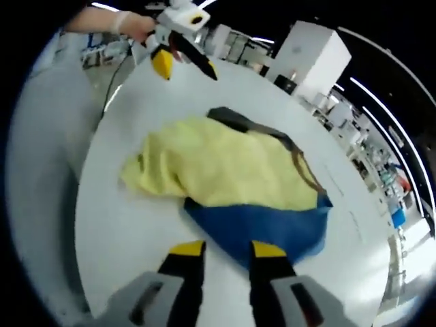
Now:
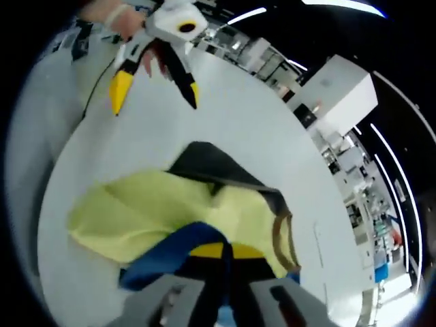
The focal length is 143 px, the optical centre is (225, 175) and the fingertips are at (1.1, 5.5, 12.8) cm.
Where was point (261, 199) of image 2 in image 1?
[276, 140]
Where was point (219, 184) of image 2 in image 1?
[244, 129]
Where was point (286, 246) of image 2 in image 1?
[308, 173]
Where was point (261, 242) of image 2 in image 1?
[289, 171]
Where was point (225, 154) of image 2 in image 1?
[239, 114]
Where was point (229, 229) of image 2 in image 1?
[263, 160]
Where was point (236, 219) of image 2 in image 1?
[264, 153]
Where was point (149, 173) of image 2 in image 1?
[191, 119]
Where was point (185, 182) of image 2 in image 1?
[221, 124]
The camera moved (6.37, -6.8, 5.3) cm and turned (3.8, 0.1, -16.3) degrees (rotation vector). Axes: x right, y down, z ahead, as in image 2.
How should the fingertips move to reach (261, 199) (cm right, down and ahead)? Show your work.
Match in image 1: (276, 140)
Lens distortion: small
With the camera's turn undone = (276, 140) rotated by (-3.8, -0.1, 16.3) degrees = (282, 165)
Shift in y = 165 - 199 = -34 px
Pixels from centre = 165 - 175 = -10 px
Depth = (focal length * move down - pixels from centre * move ahead) / shift = (143 * (-6.8) - (-10) * 5.3) / (-34) = (-972.4 - (-53)) / (-34) = -919.4 / (-34) = 27.0 cm
Right of the camera ~ 7.2 cm
Down from the camera ~ 4.7 cm
From the fingertips = (right, down, depth) - fingertips = (7.2, 4.7, 27.0) - (1.1, 5.5, 12.8) = (6.1, -0.8, 14.2) cm
Between the fingers? no
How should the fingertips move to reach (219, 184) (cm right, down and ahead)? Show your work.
Match in image 1: (244, 129)
Lens distortion: small
With the camera's turn undone = (244, 129) rotated by (-3.8, -0.1, 16.3) degrees = (254, 146)
Shift in y = 146 - 184 = -38 px
Pixels from centre = 146 - 175 = -29 px
Depth = (focal length * move down - pixels from centre * move ahead) / shift = (143 * (-6.8) - (-29) * 5.3) / (-38) = (-972.4 - (-153.7)) / (-38) = -818.7 / (-38) = 21.5 cm
Right of the camera = (x - centre x) * depth / focal length = (219 - 225) * 21.5 / 143 = -0.9 cm
Down from the camera = (y - centre y) * depth / focal length = (184 - 175) * 21.5 / 143 = 1.4 cm
From the fingertips = (right, down, depth) - fingertips = (-0.9, 1.4, 21.5) - (1.1, 5.5, 12.8) = (-2.0, -4.1, 8.7) cm
Between the fingers? no
